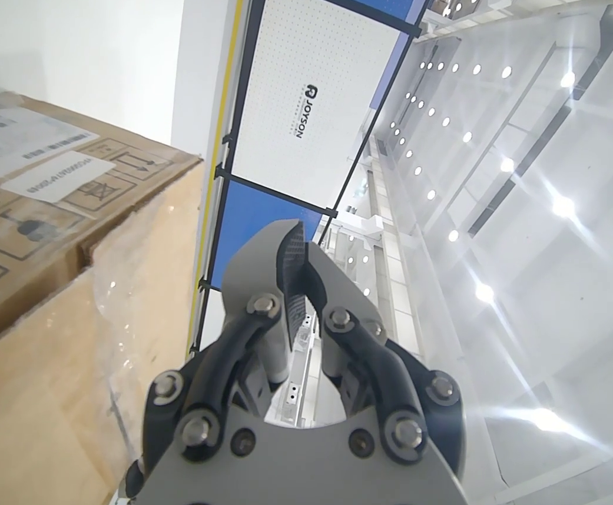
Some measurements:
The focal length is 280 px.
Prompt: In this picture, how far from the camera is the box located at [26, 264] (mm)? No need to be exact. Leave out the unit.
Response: 101

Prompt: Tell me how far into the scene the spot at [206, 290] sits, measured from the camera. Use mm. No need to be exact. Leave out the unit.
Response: 3367

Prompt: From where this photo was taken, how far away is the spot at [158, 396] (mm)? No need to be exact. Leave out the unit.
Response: 67

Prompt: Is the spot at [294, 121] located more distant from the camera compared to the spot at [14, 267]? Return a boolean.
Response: True

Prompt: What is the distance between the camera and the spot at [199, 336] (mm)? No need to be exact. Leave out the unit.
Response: 3795

